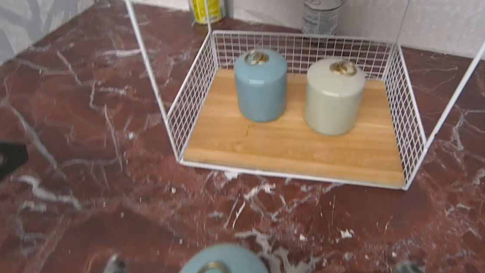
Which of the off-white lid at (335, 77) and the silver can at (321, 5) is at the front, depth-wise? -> the off-white lid
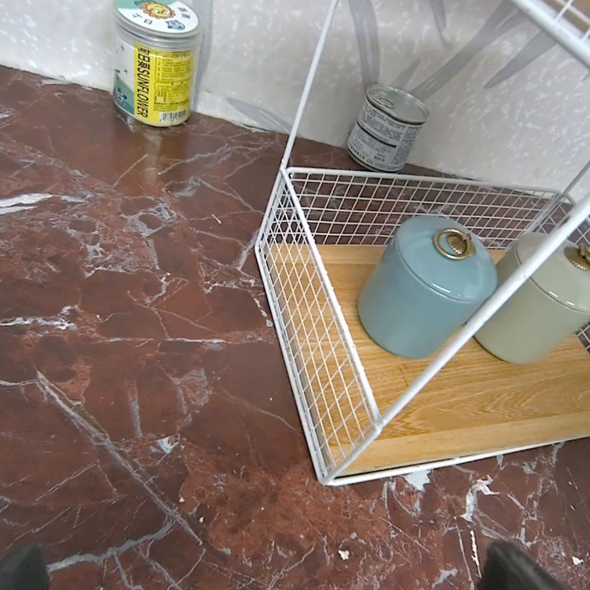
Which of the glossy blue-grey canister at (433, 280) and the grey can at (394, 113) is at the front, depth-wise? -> the glossy blue-grey canister
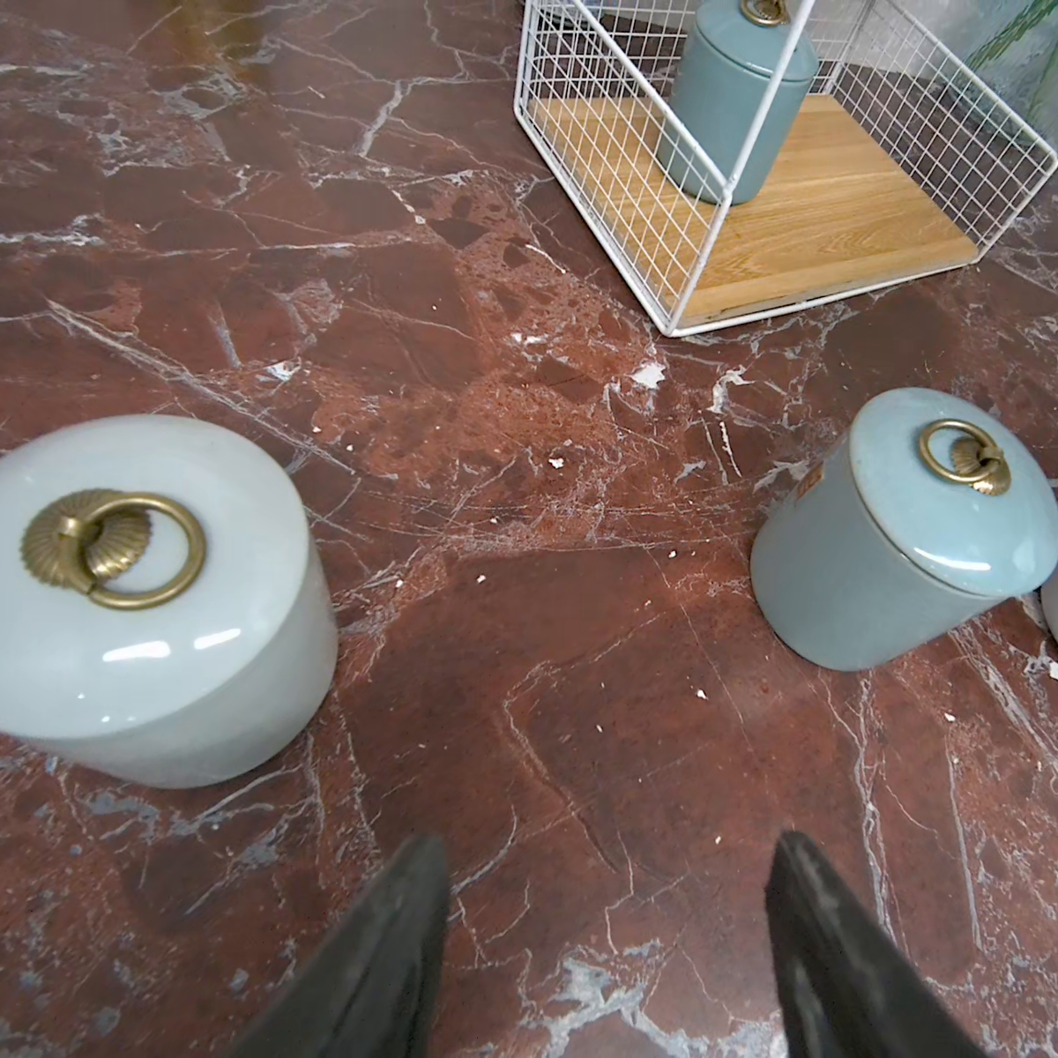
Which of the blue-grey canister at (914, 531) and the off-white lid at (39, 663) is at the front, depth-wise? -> the off-white lid
